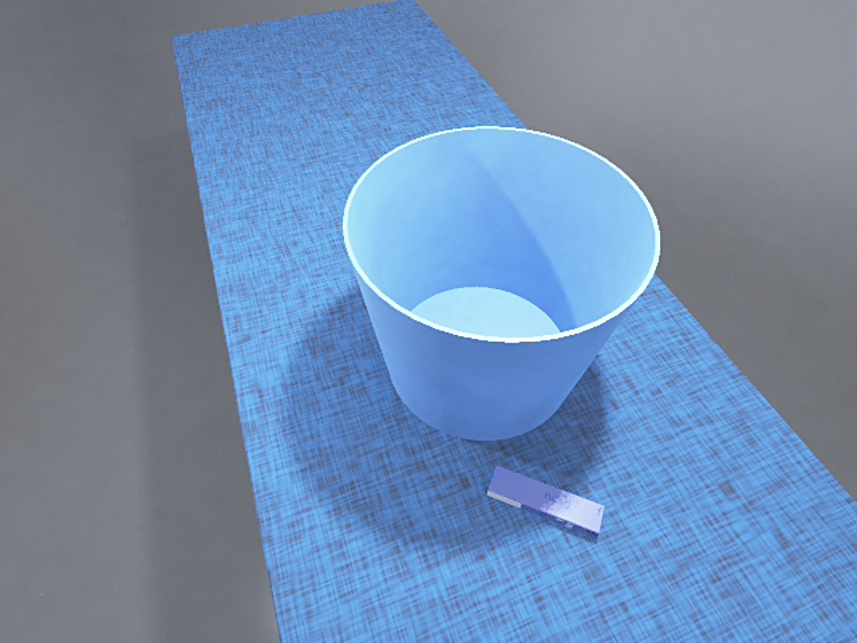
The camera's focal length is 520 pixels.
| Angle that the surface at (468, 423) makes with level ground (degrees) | 83 |
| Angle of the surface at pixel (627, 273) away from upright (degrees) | 6 |
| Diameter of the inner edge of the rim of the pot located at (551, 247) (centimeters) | 24.0 |
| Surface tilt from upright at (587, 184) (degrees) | 6 |
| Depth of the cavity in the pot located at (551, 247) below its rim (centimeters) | 19.8 |
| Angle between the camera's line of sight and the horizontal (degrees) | 53 |
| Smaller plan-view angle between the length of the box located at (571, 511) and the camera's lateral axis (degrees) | 22 |
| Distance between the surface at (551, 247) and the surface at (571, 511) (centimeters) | 26.1 |
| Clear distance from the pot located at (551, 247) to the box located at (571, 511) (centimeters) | 2.8 |
